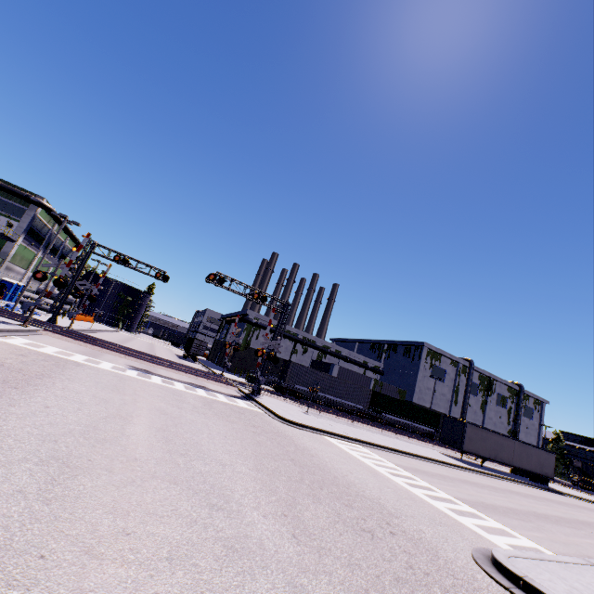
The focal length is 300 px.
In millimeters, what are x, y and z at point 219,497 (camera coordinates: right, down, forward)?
(-1552, 4006, 5949)

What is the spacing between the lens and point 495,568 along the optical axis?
6773mm

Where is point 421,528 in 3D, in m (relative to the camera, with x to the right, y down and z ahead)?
(3.34, 6.20, 7.95)

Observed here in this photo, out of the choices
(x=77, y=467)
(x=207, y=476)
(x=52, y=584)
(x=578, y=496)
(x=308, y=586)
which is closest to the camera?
(x=52, y=584)

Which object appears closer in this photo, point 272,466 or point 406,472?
point 272,466

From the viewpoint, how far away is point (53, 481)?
4660 millimetres

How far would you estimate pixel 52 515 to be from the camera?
3.92 m

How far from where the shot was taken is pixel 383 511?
27.1 feet

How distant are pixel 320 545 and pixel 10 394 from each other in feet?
27.4

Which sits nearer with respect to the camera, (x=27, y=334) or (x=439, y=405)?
(x=27, y=334)

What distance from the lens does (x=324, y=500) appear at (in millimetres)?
7609

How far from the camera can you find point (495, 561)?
6.88 m

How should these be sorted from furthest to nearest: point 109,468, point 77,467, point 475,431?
1. point 475,431
2. point 109,468
3. point 77,467

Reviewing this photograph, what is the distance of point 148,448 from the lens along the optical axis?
7156 mm

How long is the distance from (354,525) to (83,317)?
6020 cm

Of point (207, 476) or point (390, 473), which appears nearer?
point (207, 476)

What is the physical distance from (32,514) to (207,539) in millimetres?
2320

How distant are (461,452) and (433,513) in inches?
1076

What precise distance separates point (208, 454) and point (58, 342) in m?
17.9

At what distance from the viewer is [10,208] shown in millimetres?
40719

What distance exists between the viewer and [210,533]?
4676mm

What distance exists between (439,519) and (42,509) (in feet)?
33.8

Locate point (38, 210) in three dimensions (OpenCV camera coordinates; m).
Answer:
(-36.55, -12.27, 42.00)
